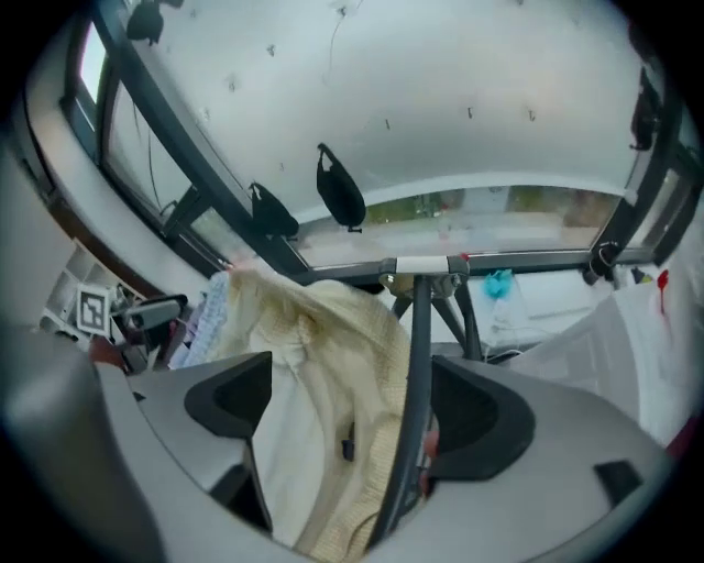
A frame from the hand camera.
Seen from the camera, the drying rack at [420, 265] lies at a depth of 0.168 m.
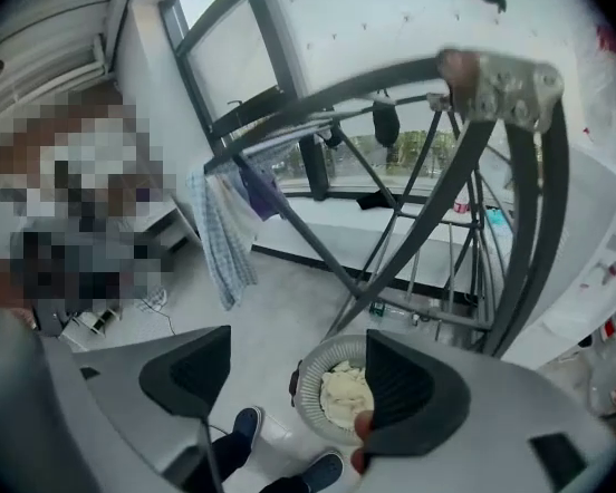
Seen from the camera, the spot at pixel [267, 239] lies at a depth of 1.240 m.
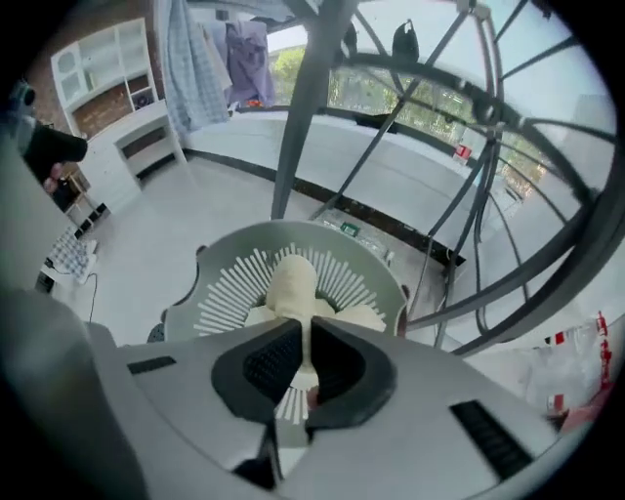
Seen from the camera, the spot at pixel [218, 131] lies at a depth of 0.832 m.
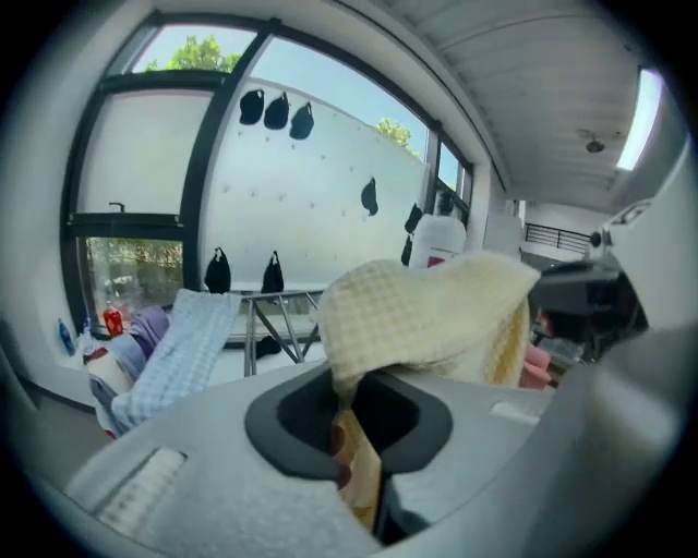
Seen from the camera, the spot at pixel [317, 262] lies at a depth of 1.061 m.
